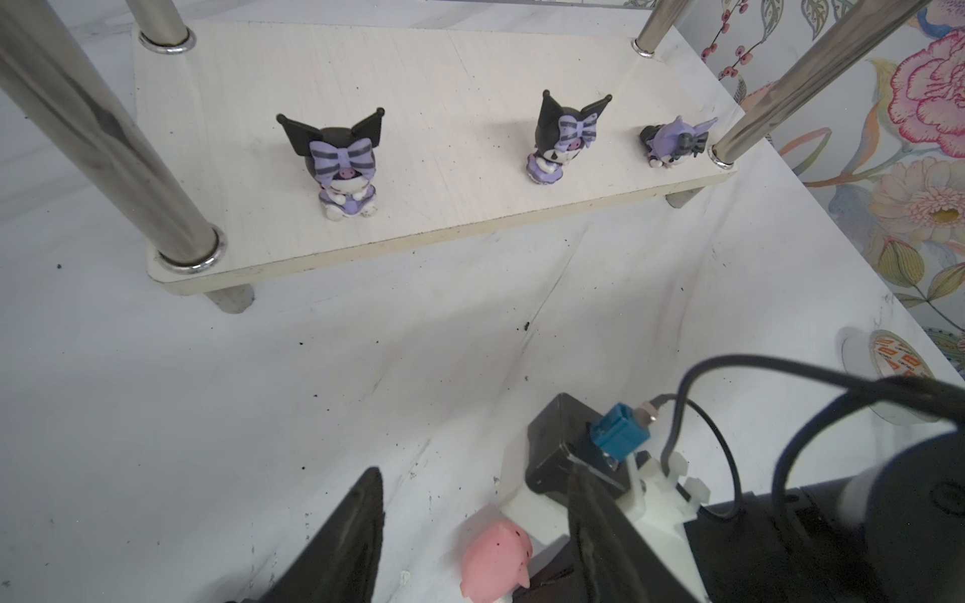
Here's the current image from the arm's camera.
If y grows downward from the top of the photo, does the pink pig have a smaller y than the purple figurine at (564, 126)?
no

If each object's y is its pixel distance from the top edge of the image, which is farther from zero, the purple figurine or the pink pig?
the pink pig

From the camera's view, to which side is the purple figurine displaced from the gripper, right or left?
right

